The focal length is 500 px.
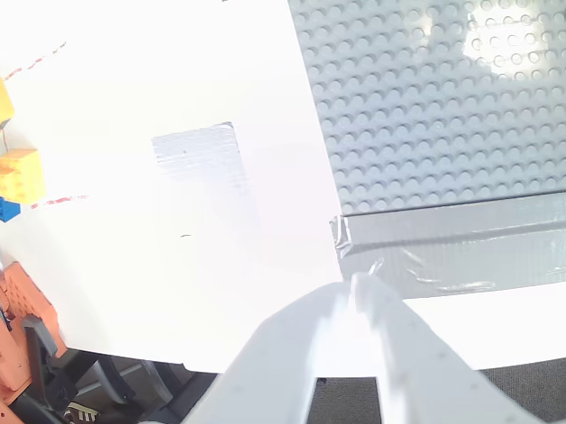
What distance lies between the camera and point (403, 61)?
193 millimetres

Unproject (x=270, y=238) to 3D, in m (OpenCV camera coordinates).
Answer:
(-0.006, 0.013, 0.250)

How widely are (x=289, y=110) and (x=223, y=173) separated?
1.92 inches

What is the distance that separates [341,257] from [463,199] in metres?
0.067

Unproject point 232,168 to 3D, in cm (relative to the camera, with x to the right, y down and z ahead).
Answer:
(-2.5, -2.1, 24.1)

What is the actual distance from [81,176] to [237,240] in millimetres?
110

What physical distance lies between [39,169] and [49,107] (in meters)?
0.044

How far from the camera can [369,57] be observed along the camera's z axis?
7.69 inches

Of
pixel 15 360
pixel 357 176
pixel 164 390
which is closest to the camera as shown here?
pixel 357 176

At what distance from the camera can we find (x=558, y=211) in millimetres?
193

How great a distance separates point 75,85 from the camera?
25.5 centimetres

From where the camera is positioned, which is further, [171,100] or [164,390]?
[164,390]

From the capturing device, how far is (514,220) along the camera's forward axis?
7.97 inches

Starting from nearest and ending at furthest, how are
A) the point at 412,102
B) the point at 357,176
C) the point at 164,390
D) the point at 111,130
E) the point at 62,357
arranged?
the point at 412,102 < the point at 357,176 < the point at 111,130 < the point at 62,357 < the point at 164,390

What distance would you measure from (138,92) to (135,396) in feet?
1.313

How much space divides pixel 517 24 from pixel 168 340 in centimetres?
27.6

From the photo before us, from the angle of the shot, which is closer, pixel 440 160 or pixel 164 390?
pixel 440 160

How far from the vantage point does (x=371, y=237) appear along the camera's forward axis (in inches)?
9.07

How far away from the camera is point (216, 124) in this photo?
0.235 meters

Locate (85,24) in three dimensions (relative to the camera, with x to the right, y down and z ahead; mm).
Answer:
(-114, -103, 236)

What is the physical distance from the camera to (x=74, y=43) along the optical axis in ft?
0.797

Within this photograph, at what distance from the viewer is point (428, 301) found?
0.234 metres

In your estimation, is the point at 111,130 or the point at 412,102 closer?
the point at 412,102
